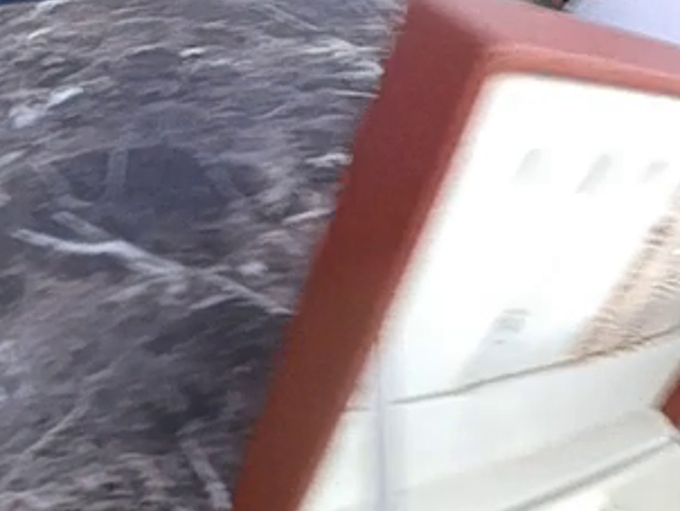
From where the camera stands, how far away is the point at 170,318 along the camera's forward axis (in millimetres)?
331

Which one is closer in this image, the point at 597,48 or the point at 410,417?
the point at 597,48

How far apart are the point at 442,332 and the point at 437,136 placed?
0.277 feet

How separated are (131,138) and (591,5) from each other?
25.87 inches

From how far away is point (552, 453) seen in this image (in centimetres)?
29.5

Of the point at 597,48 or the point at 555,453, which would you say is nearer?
the point at 597,48

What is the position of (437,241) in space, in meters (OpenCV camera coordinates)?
(0.023, -0.003, 0.181)

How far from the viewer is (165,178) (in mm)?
381

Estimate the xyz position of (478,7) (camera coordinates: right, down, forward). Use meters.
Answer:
(0.025, -0.045, 0.135)

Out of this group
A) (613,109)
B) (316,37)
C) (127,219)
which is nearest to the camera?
(613,109)

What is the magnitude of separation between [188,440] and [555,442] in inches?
5.85

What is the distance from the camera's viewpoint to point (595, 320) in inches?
9.86

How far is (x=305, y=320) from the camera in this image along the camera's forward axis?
0.175 m

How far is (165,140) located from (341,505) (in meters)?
0.233

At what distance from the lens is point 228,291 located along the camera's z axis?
0.355 m

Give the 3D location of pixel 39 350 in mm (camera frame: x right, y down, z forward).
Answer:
(-121, 36, 295)

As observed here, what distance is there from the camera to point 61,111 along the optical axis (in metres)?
0.381

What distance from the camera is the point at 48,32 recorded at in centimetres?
41.6

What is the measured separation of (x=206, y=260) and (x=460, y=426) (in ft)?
0.532

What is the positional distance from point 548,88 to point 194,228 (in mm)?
237

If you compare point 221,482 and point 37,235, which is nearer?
point 221,482

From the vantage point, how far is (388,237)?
0.484 feet

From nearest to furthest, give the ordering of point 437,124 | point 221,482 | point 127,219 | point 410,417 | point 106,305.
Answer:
point 437,124, point 410,417, point 221,482, point 106,305, point 127,219
